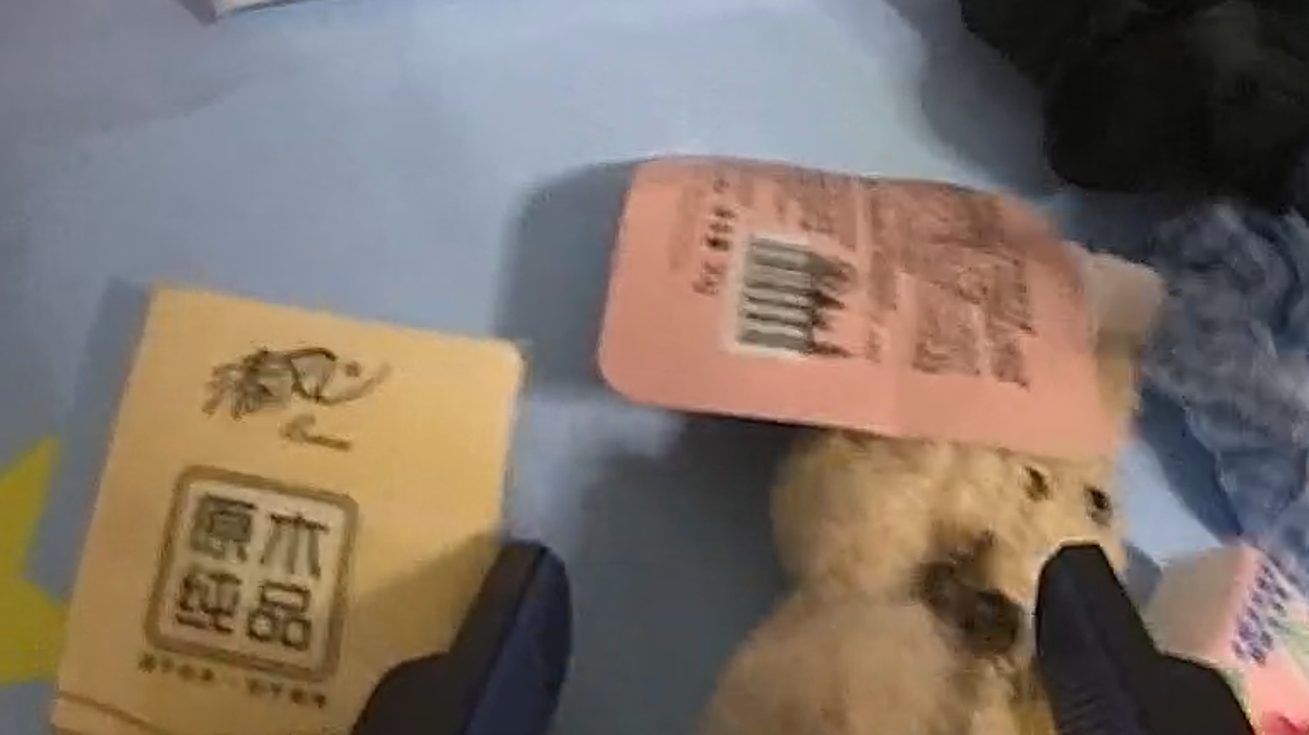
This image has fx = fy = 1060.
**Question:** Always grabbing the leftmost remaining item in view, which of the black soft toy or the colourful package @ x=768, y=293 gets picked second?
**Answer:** The black soft toy

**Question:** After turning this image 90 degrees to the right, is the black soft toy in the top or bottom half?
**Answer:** Bottom

